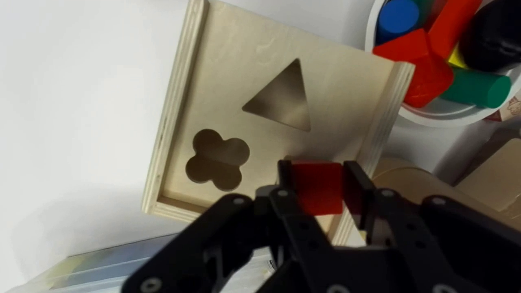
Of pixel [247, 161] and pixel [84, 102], pixel [84, 102] is lower.
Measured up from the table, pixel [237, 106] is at 134 millimeters.
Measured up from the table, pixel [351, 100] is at 132 millimeters.
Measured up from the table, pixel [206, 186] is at 136 millimeters.
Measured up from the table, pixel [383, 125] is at 139 millimeters.
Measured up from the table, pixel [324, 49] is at 132 millimeters.
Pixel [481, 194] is 54 millimeters above the table.
